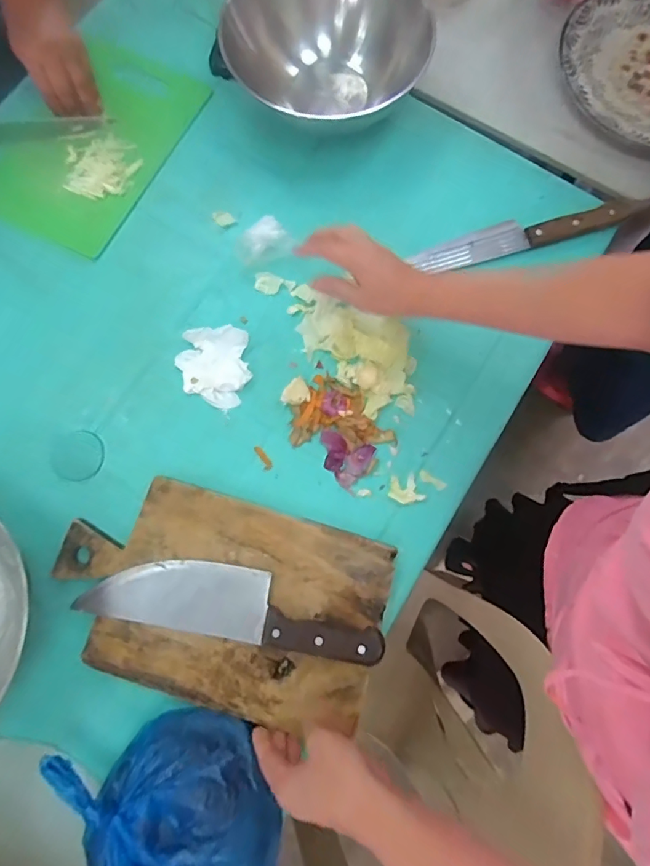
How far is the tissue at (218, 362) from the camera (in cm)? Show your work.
Edges: (223, 325), (223, 411)
Real size parallel to the image plane ≈ 9.6 cm
Apparent size = 411 - 325 = 86 px
Focal length ≈ 490 px
Depth = focal length × real size / apparent size = 490 × 9.6 / 86 = 54.7 cm
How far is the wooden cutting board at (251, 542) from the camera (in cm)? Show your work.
Edges: (53, 566), (377, 664)
Real size parallel to the image plane ≈ 34.1 cm
Apparent size = √((377 - 53)² + (664 - 566)²) = 338 px
Depth = focal length × real size / apparent size = 490 × 34.1 / 338 = 49.4 cm
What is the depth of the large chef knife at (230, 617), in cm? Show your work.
Edges: (86, 591), (385, 649)
Real size parallel to the image plane ≈ 29.6 cm
Apparent size = √((385 - 86)² + (649 - 591)²) = 305 px
Depth = focal length × real size / apparent size = 490 × 29.6 / 305 = 47.6 cm
